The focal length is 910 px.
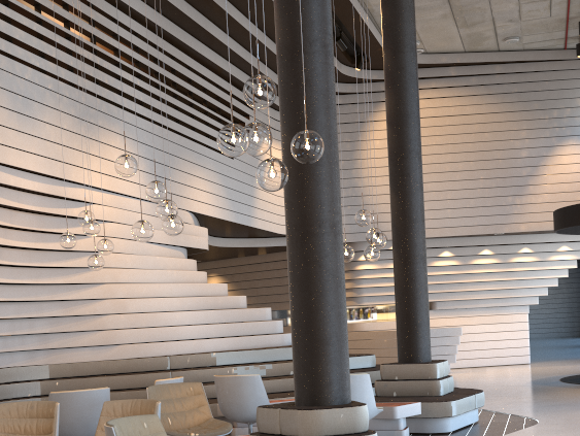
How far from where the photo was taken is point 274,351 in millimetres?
11467

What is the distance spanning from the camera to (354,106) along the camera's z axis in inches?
724

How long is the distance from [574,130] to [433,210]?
10.2 ft

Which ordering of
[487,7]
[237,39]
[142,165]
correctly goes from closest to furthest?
[142,165], [237,39], [487,7]

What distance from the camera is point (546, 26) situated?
55.0 feet

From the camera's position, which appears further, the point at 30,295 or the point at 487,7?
the point at 487,7

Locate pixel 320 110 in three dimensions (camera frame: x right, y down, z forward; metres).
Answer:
(0.20, -0.67, 6.00)

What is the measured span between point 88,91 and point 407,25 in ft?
11.9

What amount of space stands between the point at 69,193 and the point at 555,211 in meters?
8.32

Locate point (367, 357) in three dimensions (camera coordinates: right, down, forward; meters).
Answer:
(1.03, 1.84, 11.98)

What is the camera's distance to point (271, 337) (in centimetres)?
1186

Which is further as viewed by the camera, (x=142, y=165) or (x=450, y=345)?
(x=450, y=345)

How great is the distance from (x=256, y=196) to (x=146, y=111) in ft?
14.8

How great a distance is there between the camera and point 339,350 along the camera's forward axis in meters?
5.85

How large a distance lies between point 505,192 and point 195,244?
7.63 metres

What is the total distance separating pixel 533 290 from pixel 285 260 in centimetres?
533

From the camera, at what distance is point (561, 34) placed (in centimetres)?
1730

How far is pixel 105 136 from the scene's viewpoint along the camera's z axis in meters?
10.8

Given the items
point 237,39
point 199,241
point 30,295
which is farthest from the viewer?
point 237,39

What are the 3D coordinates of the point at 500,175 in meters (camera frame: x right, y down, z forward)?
(4.10, -0.79, 18.15)

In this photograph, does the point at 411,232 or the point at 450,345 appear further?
the point at 450,345

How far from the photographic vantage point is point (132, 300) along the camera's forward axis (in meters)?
10.8

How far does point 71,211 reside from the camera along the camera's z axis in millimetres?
10007
